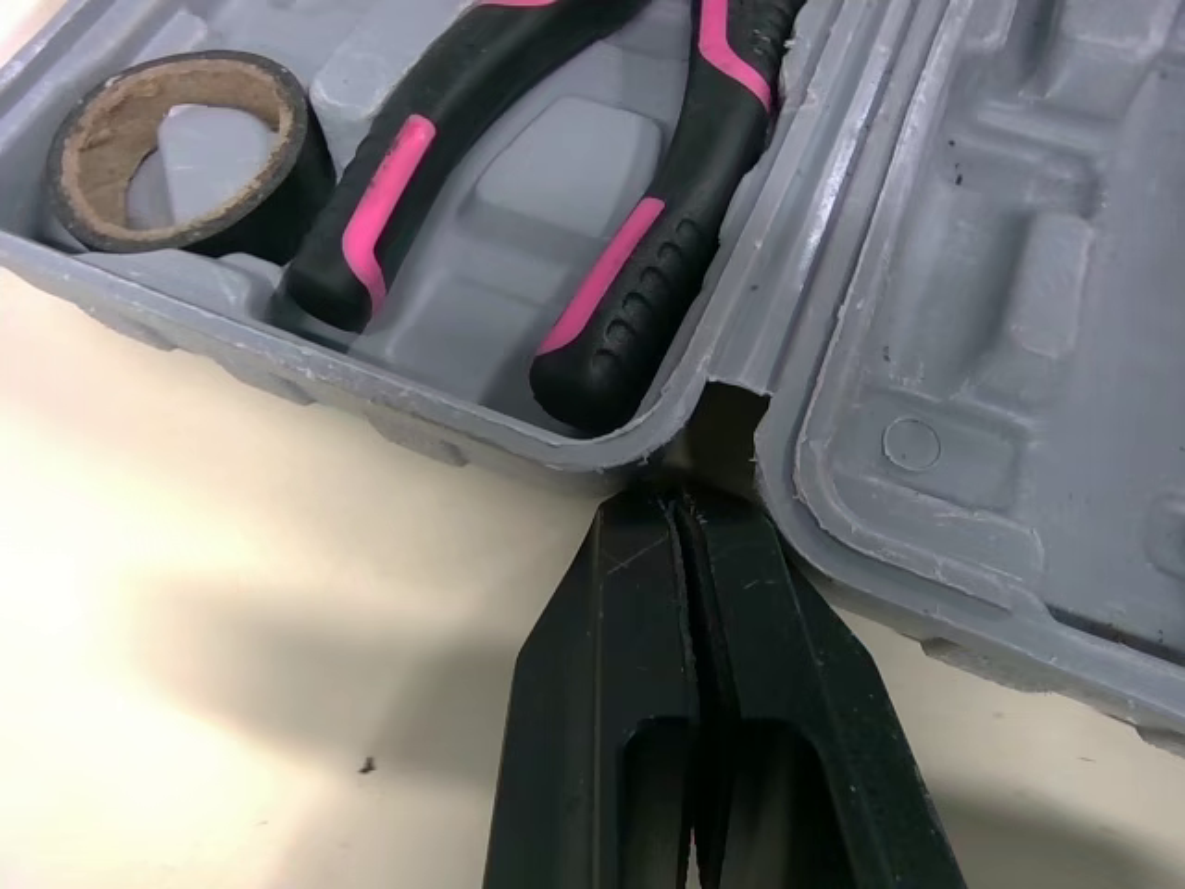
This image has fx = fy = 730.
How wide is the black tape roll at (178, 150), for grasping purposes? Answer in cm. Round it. Approximately 4 cm.
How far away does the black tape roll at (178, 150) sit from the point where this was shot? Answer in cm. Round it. Approximately 11 cm.
